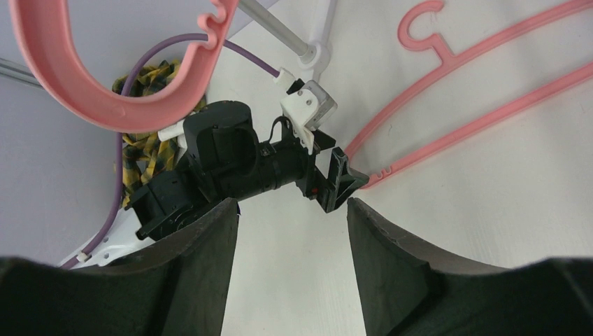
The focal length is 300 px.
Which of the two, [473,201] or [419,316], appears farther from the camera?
[473,201]

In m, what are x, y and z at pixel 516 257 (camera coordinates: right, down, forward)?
(0.248, 0.100, 0.336)

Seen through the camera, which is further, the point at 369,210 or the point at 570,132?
the point at 570,132

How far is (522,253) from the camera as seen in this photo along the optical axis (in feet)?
1.093

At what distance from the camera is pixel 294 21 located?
2.062ft

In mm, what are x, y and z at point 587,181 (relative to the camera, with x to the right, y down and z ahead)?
(304, 13, 312)

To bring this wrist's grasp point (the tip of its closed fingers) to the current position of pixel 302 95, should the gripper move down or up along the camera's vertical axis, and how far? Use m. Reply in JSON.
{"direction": "up", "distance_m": 0.098}

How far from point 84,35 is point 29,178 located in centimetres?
37.9

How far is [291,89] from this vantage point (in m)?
0.349

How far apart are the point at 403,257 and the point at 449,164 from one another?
1.197 feet

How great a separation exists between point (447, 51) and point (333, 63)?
7.59 inches

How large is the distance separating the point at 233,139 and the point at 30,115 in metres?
0.787

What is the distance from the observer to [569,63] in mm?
339

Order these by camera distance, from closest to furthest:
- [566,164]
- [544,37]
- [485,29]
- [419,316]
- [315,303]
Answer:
1. [419,316]
2. [566,164]
3. [544,37]
4. [485,29]
5. [315,303]

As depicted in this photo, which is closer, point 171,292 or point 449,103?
point 171,292

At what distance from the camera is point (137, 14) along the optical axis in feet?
2.208

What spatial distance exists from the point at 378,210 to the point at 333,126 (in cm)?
16.5

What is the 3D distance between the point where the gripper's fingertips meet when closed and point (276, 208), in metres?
0.420

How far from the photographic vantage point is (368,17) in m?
0.518

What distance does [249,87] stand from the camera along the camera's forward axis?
678mm

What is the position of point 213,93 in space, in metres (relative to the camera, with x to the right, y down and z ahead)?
(-0.205, -0.191, 0.762)

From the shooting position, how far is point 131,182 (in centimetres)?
83.1

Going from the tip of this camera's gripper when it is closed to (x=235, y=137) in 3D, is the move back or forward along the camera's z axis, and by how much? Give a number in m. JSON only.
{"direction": "forward", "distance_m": 0.166}

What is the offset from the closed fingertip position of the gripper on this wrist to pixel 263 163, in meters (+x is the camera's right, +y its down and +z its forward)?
(-0.036, -0.023, 0.213)

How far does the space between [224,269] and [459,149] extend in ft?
1.216

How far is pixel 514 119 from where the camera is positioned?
0.361 m

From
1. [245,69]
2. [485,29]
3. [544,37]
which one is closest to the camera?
[544,37]
